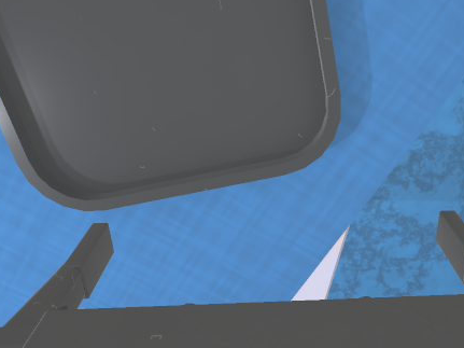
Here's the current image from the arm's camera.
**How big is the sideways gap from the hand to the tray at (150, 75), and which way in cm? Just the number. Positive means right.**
-6.9

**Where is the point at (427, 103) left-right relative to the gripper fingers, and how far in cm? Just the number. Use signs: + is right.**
9.3

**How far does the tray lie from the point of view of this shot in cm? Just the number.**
24.8

